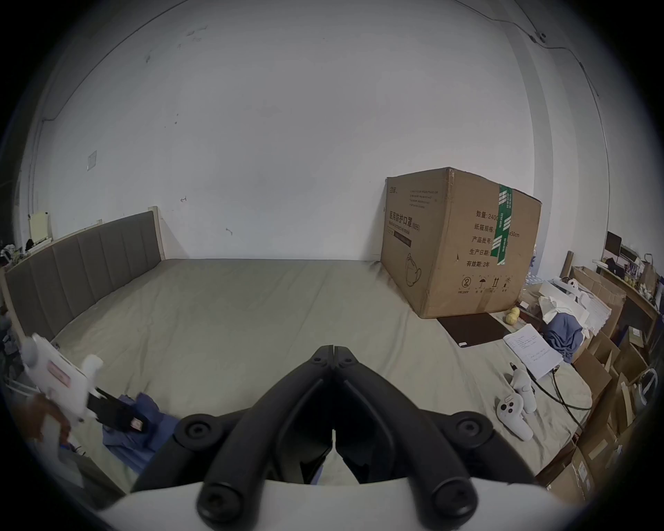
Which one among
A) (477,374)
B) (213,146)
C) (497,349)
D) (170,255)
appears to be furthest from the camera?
(170,255)

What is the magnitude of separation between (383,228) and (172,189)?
1.401 meters

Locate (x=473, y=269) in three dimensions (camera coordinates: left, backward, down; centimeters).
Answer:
(-48.4, -55.8, 1.1)

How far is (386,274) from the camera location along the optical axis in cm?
98.2

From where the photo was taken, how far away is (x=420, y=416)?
0.050 meters

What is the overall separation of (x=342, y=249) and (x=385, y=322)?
0.648 m

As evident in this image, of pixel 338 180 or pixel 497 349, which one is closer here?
pixel 497 349

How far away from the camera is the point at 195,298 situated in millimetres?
652

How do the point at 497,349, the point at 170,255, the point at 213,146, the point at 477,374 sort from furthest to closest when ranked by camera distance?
1. the point at 170,255
2. the point at 213,146
3. the point at 497,349
4. the point at 477,374

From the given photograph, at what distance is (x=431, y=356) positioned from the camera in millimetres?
445

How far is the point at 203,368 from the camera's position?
367 millimetres

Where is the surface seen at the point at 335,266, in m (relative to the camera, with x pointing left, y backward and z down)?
(-0.019, -1.059, 0.001)

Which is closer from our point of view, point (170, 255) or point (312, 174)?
point (312, 174)

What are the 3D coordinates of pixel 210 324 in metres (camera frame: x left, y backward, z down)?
(0.380, -0.526, 0.184)

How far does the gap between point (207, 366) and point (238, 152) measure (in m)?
1.079

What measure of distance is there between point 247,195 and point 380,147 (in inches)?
31.84

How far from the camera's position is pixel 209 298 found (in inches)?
26.22

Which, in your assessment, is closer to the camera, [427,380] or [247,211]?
[427,380]

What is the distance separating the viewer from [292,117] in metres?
0.875

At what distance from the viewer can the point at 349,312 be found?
64.6 cm

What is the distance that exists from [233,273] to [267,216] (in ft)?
1.249

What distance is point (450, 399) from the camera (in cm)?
31.4

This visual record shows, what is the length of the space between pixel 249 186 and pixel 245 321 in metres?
0.792
